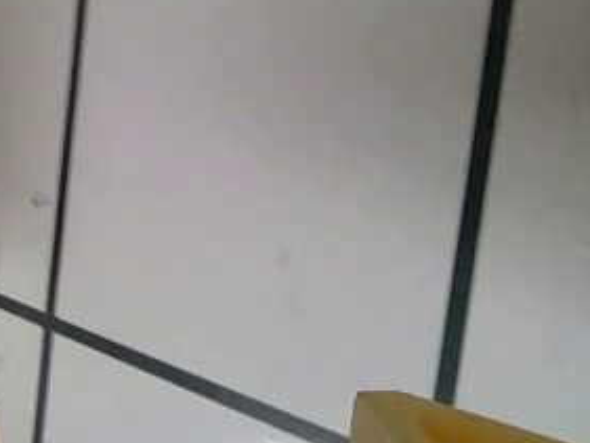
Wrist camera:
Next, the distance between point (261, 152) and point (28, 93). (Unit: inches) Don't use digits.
three inches
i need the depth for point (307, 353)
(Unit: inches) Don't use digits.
seven inches
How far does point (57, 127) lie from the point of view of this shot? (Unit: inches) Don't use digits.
eight inches
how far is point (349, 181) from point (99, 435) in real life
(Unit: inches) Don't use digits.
four inches
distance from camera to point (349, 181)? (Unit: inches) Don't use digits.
six inches
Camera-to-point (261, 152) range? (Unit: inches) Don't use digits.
seven inches
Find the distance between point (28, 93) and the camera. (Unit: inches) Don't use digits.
eight inches
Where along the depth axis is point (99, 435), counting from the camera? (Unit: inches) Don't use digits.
eight inches
